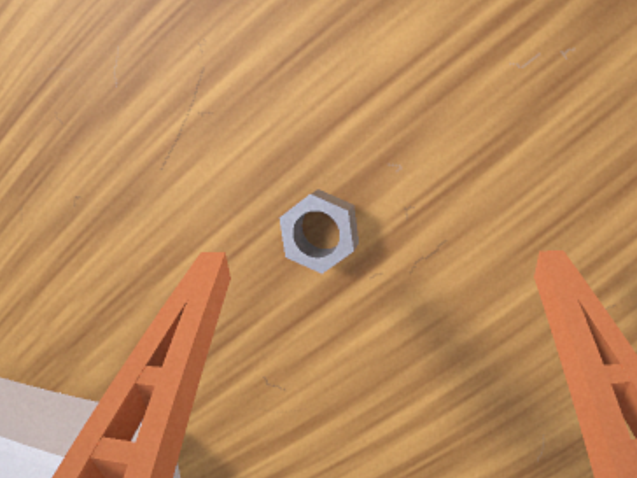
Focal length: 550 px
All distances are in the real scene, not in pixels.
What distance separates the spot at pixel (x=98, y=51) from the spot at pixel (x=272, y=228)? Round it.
about 3 inches
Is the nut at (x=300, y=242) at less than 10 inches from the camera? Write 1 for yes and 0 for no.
1
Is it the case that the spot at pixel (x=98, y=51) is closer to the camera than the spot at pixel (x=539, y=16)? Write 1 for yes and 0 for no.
0
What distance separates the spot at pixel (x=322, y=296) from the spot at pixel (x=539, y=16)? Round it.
about 3 inches
